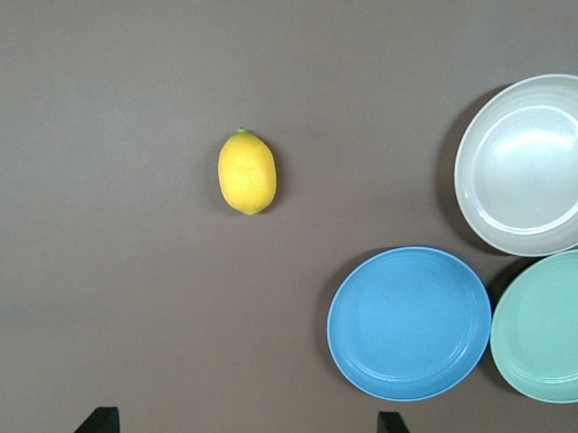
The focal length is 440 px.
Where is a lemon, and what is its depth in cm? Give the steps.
Location: (246, 167)
Opposite edges: (247, 131), (247, 213)
Span in pixels = 213 - 131 = 82 px
Actual span: about 8.8 cm
Distance from the camera = focal length * actual span / span in pixels = 440 * 8.8 / 82 = 47.2 cm
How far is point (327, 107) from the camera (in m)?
0.495
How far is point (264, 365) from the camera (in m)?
0.568
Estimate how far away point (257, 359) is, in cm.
56.6
